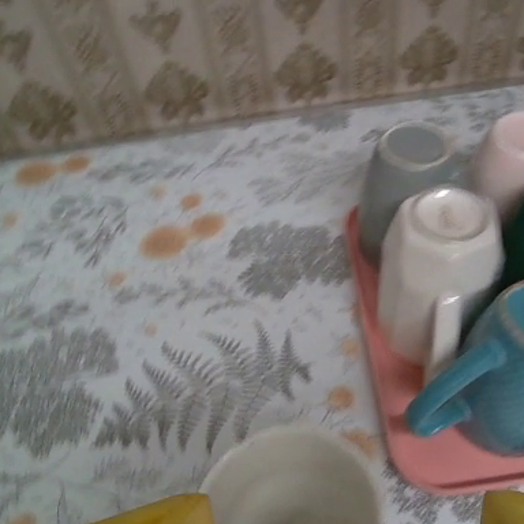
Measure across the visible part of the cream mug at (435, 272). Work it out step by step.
Physical size ≈ 12.6 cm
Opposite edges: (403, 358), (467, 192)
Size in the image = sqrt((467 - 403)^2 + (358 - 192)^2) = 178 px
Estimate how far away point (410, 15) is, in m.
0.557
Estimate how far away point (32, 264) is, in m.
0.461
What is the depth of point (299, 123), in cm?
56.9
